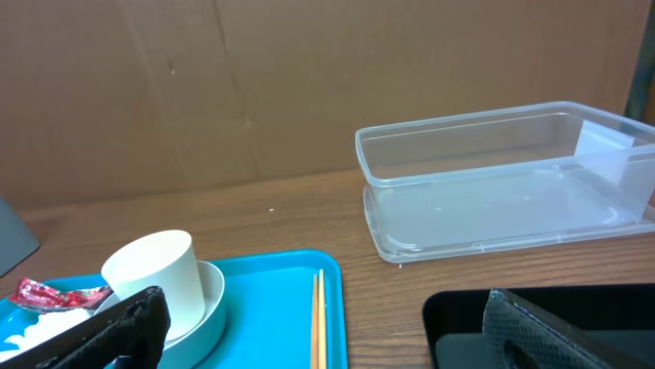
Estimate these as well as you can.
<question>From where this photo was taken, how far away is pixel (514, 263), in cm? No need to be exact. Number only.</question>
<answer>35</answer>
<question>Pixel (514, 263) and pixel (324, 42): distance, in cm? No need to be exact. Number only.</question>
<answer>41</answer>
<question>Estimate the distance from the camera to pixel (173, 103). Measure in cm. No need to be exact. Number only.</question>
<answer>58</answer>
<question>Which is the far one, pixel (173, 278) or pixel (250, 51)?</question>
<answer>pixel (250, 51)</answer>
<question>what's the real distance pixel (45, 75) to pixel (173, 103)
Measure in cm. No need to be exact. Number only.</question>
<answer>22</answer>
<question>What is the direct line distance between pixel (250, 51) and pixel (460, 134), in cm? No need to be exact. Number only.</question>
<answer>36</answer>
<question>What depth would a depth sensor at the camera report for pixel (45, 75), in cm? No need to be exact. Number only.</question>
<answer>56</answer>
